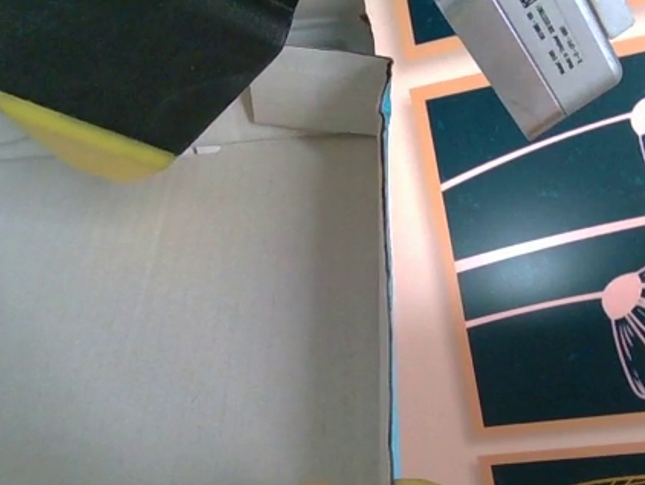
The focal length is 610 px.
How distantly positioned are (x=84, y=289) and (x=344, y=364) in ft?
0.20

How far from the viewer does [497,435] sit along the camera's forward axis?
0.56 m

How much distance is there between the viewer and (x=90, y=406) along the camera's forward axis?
12.1 cm

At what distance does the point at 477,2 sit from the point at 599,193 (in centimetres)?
40.9

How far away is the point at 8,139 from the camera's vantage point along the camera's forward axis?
0.535 ft

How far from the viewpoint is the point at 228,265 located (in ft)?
0.45

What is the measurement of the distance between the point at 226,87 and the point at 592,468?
0.57 metres

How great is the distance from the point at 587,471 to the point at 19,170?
56.3 centimetres

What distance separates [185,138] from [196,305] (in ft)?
0.12

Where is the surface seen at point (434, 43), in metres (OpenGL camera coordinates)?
(0.089, 0.156, -0.485)

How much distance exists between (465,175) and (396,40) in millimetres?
121

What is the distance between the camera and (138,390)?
0.12 m

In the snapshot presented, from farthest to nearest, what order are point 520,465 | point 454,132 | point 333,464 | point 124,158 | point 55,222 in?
point 520,465, point 454,132, point 55,222, point 124,158, point 333,464

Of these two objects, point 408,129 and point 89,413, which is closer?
point 89,413

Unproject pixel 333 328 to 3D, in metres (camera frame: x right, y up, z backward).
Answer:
(0.002, -0.018, -0.123)

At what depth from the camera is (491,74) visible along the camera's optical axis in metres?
0.14

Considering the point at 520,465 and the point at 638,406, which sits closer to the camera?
the point at 638,406

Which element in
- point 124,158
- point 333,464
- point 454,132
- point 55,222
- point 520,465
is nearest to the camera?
point 333,464

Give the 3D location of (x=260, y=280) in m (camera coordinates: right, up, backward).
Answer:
(-0.013, -0.009, -0.133)

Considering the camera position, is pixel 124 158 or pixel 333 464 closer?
pixel 333 464

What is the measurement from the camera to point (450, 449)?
576mm

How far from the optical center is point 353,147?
0.497 feet

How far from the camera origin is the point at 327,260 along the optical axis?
134 mm
